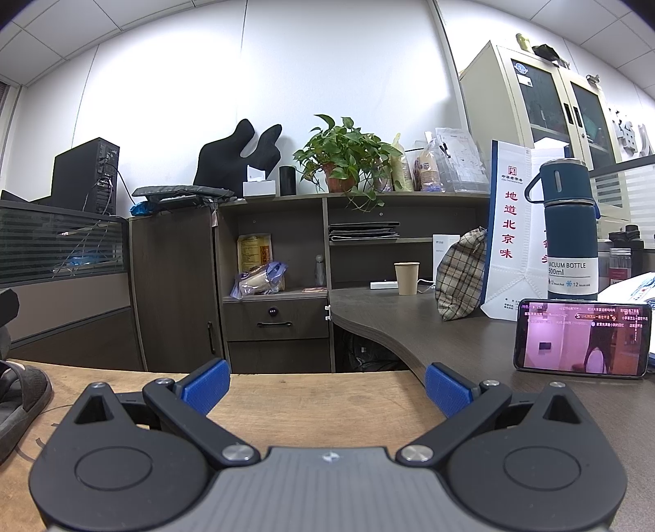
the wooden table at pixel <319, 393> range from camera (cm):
34.9
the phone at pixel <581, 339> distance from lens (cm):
22.9
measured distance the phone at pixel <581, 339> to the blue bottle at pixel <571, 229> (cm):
11.5
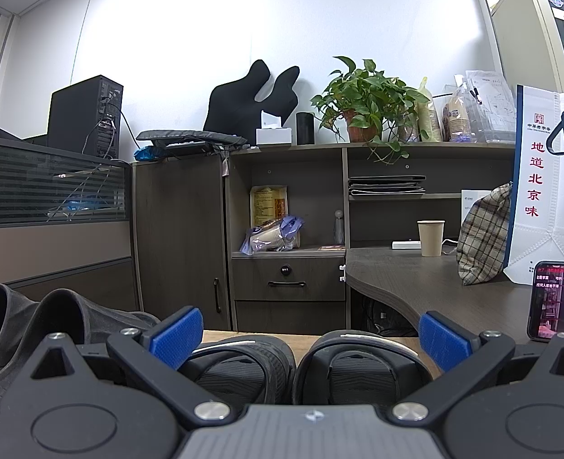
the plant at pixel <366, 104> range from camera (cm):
101.3
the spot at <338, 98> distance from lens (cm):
109.4
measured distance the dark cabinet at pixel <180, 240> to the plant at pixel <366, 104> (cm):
79.9
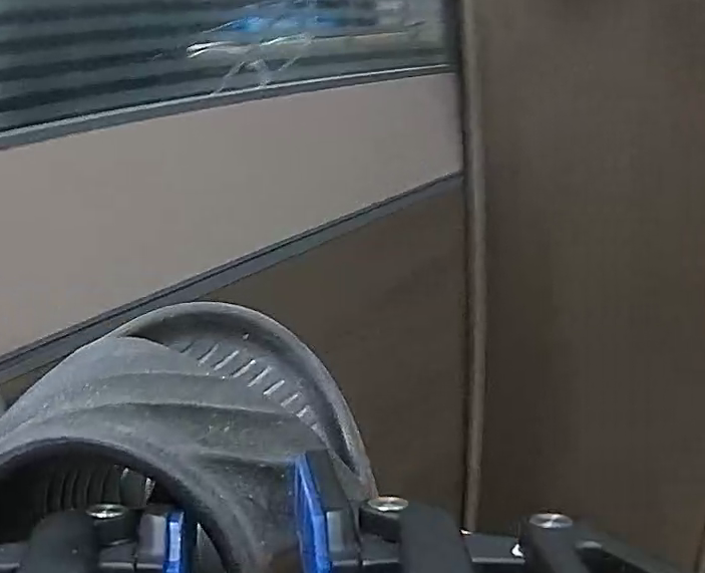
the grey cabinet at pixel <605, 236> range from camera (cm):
94.5
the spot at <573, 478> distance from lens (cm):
107.4
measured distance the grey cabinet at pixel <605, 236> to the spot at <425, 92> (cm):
29.7
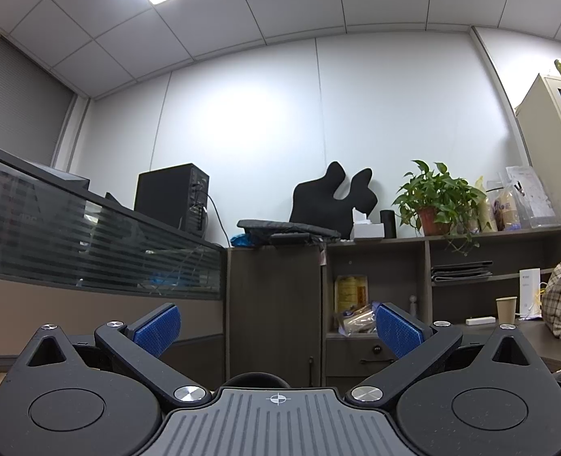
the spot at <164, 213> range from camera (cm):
143.3
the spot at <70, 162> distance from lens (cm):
217.3
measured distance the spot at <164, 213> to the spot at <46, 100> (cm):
194.4
